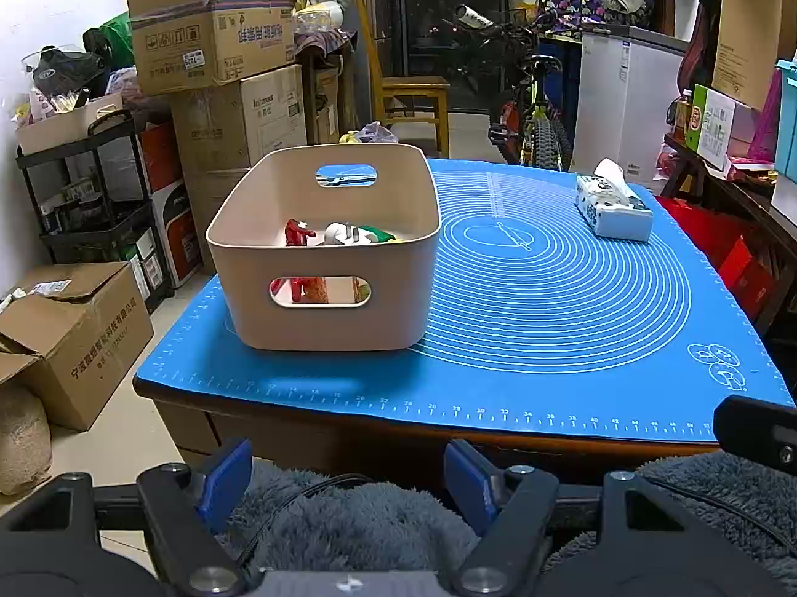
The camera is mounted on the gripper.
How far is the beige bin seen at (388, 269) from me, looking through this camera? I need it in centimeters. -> I'd say 35.2 cm.
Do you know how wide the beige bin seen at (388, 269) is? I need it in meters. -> I'd estimate 0.180 m.
